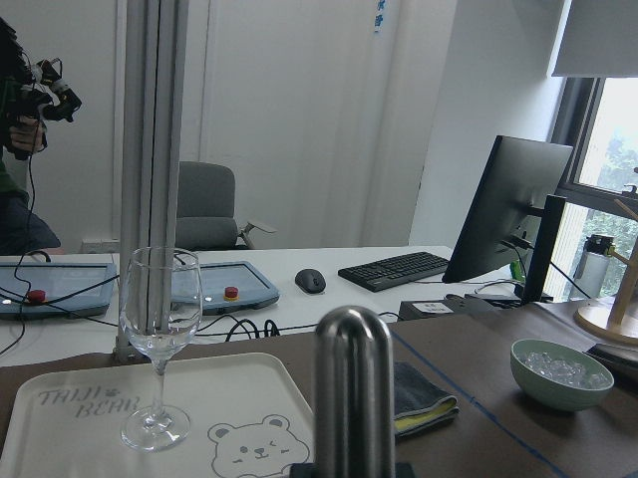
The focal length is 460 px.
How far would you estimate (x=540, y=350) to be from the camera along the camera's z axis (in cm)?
70.5

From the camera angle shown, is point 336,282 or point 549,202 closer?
point 549,202

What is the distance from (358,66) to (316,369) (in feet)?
9.254

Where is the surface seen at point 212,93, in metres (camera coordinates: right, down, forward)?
(-0.575, -0.803, 2.500)

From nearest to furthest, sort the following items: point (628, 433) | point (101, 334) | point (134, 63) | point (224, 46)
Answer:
point (134, 63)
point (628, 433)
point (101, 334)
point (224, 46)

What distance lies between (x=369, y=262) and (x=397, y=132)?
1223 mm

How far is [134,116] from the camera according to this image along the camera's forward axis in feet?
1.699

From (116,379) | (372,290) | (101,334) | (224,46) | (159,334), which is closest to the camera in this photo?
(159,334)

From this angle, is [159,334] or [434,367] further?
[434,367]

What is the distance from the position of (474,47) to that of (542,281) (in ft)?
5.179

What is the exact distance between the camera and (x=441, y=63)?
87.41 inches

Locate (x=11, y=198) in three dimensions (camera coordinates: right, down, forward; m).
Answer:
(-0.912, -0.128, 1.368)

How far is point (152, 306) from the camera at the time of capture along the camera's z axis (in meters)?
0.429

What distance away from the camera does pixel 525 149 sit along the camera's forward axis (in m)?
0.989

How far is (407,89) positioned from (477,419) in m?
2.102

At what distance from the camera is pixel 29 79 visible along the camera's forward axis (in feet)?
3.537

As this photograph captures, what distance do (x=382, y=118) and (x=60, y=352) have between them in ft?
7.031

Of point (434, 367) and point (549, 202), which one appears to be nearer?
point (434, 367)

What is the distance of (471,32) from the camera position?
222.9 cm

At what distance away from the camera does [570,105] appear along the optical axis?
265.6 cm

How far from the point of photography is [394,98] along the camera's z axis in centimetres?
248.9

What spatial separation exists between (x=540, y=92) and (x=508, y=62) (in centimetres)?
31.4

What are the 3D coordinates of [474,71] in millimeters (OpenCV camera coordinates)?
(769, -850, 2307)
